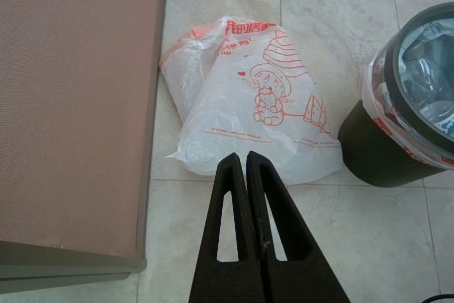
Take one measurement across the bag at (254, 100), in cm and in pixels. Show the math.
Physical size ≈ 30.5 cm
Edge pixels: (177, 108), (319, 94)
Size in the image = √((319 − 177)² + (108 − 94)²) = 143 px
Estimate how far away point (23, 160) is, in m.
0.248
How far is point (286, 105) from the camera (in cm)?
66.0
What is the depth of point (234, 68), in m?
0.662
